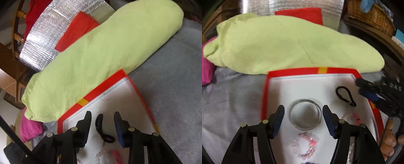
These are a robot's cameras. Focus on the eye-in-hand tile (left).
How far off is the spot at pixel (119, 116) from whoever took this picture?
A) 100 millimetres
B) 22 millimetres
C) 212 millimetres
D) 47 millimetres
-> A)
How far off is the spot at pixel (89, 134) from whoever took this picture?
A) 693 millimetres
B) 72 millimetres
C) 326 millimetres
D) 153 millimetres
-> D)
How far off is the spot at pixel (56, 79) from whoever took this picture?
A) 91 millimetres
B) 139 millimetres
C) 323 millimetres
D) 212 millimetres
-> D)
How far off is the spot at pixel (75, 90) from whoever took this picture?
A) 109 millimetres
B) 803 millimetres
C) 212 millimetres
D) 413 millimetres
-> C)
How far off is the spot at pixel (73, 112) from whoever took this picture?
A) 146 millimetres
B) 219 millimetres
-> B)
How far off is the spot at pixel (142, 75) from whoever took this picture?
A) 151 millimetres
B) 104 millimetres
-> A)
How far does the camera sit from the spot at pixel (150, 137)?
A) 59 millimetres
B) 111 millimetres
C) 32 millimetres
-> A)
